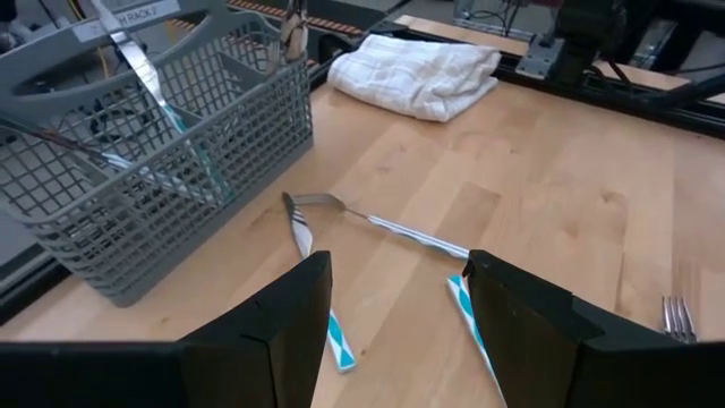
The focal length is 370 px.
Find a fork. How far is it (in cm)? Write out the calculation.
Pixel: (675, 312)
Edge pixels: (664, 320), (691, 318)
Apparent size = sqrt((691 - 664)^2 + (320 - 318)^2) = 27 px
Actual size: about 2.6 cm
Depth = focal length * actual size / apparent size = 370 * 2.6 / 27 = 35.6 cm
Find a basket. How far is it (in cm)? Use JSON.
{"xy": [117, 217], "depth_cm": 29.7}
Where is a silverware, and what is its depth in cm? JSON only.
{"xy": [323, 198], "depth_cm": 44.4}
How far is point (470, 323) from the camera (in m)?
0.34
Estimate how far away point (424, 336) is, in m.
0.33
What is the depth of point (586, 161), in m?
0.50
